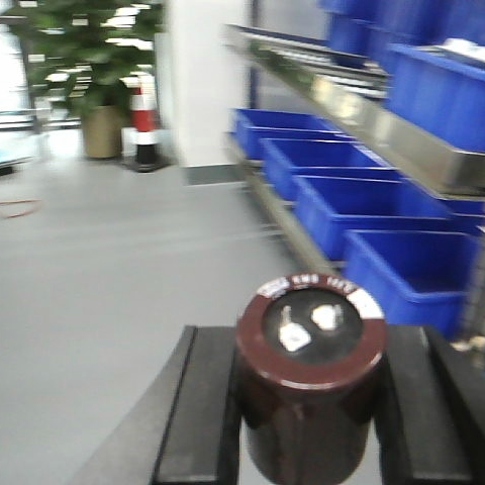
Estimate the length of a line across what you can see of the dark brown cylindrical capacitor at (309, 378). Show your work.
Physical span ≈ 2.8 cm
Endpoints: (239, 378), (377, 378)
Apparent span = 377 - 239 = 138 px
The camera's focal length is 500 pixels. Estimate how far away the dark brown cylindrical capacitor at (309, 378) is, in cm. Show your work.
Distance = focal length * physical span / apparent span = 500 * 2.8 / 138 = 10.1 cm
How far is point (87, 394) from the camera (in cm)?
147.5
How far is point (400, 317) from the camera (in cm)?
122.4
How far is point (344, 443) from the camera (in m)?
0.108
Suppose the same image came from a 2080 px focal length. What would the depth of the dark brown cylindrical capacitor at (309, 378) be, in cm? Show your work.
Distance = focal length * physical span / apparent span = 2080 * 2.8 / 138 = 42.2 cm
